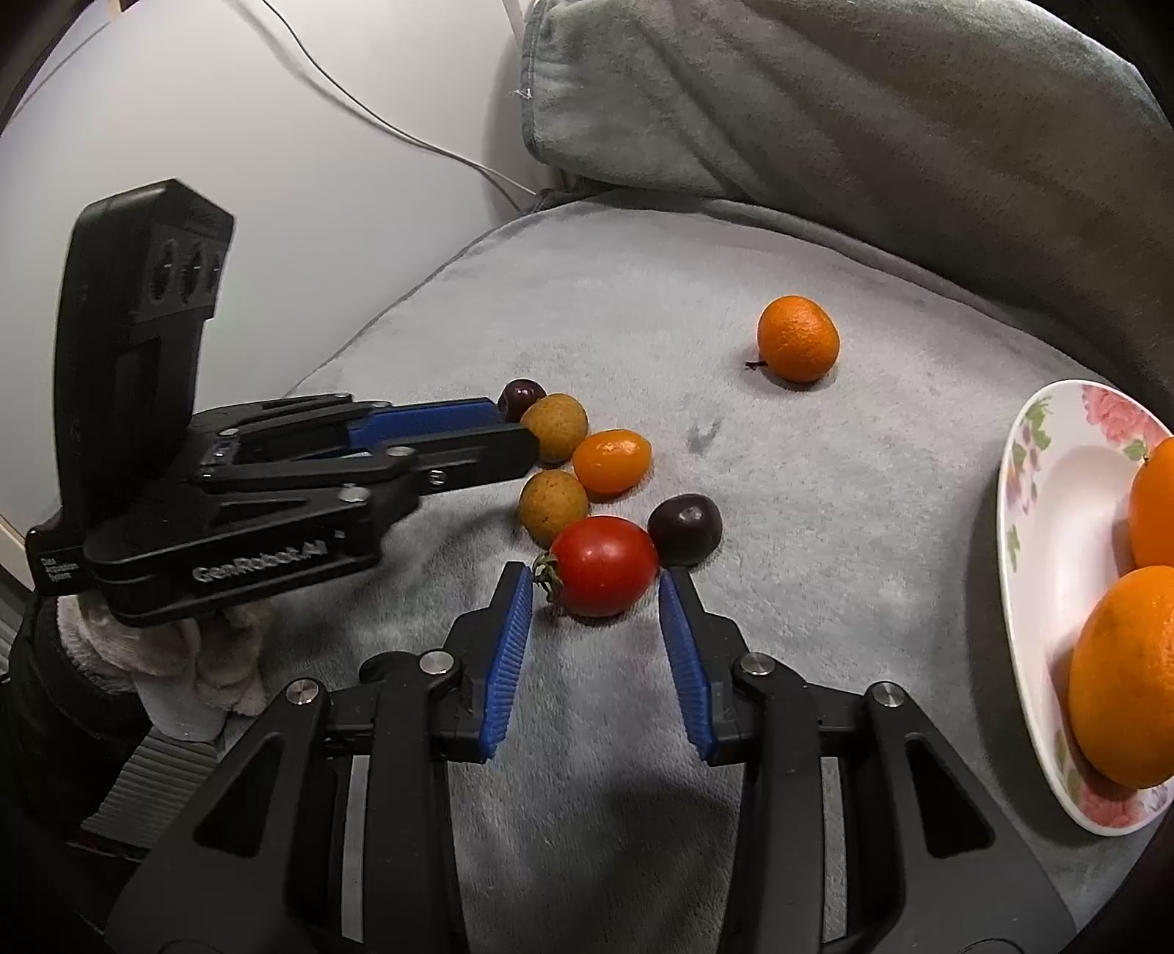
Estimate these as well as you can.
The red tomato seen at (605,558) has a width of 3.0 cm.
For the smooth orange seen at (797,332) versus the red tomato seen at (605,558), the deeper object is the smooth orange.
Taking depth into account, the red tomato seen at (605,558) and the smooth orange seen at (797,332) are 11.7 cm apart.
